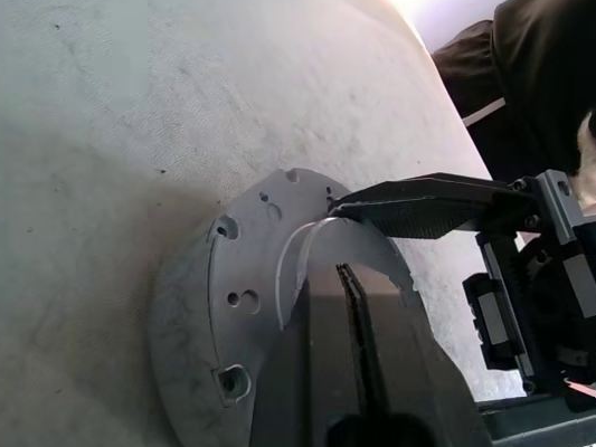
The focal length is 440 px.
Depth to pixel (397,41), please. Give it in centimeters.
53.4
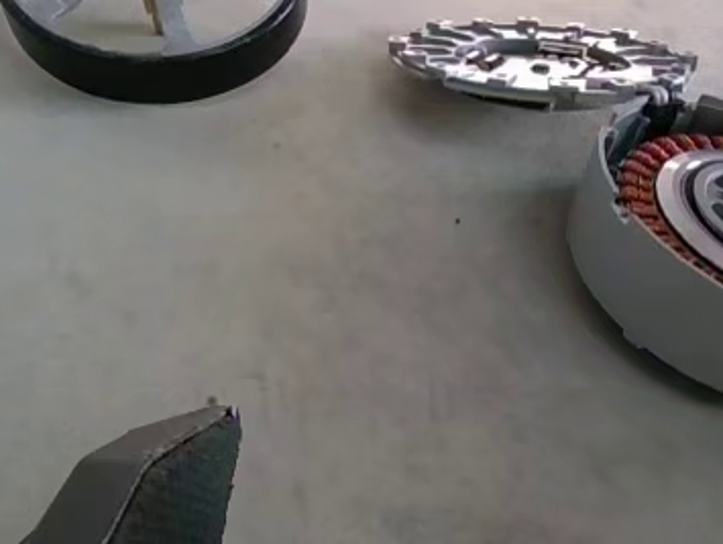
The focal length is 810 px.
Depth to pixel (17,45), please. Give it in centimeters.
23.9
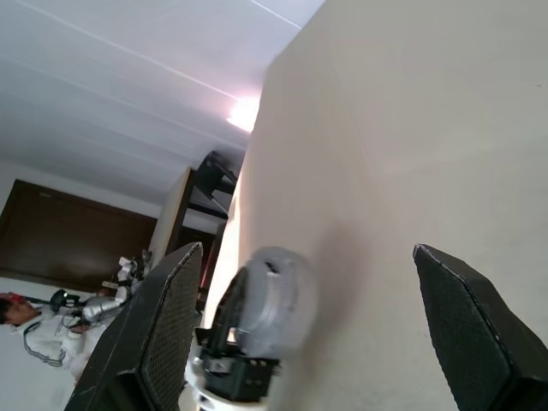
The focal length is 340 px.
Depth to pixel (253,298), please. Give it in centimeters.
23.7
